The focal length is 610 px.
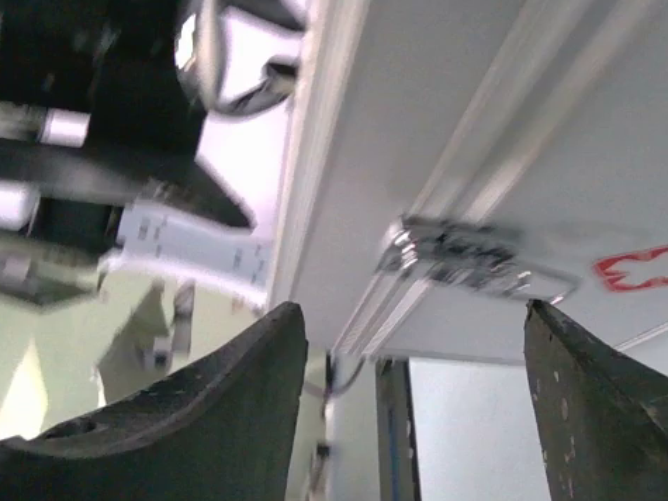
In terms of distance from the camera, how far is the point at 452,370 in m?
0.50

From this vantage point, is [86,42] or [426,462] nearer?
[86,42]

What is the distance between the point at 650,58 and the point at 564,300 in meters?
0.11

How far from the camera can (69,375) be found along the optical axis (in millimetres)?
1954

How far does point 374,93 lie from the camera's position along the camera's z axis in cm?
12.2

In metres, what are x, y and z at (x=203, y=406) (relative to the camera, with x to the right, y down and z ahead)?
(-0.017, 0.021, 0.085)

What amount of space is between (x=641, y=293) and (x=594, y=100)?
100 mm

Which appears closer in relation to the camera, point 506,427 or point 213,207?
point 213,207

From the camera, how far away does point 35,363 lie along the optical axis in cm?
194.2

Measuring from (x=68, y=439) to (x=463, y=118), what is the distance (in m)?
0.09

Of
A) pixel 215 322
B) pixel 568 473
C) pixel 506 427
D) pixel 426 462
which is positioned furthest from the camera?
pixel 215 322

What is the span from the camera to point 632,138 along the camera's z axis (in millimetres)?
126

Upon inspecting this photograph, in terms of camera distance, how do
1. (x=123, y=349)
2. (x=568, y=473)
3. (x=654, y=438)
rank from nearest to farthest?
1. (x=654, y=438)
2. (x=568, y=473)
3. (x=123, y=349)

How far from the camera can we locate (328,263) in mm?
187

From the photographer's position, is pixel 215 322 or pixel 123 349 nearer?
pixel 123 349

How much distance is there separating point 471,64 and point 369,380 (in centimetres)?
75.9

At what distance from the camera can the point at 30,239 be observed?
22.84 inches

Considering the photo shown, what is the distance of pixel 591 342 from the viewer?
105 millimetres

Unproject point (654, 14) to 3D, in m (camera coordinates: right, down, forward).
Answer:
(0.056, -0.042, 0.099)

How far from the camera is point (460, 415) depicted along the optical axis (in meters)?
0.47

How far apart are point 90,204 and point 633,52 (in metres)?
0.58

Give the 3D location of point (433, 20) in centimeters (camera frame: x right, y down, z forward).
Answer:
(1.8, -4.1, 10.5)

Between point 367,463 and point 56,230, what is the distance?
45.2 cm
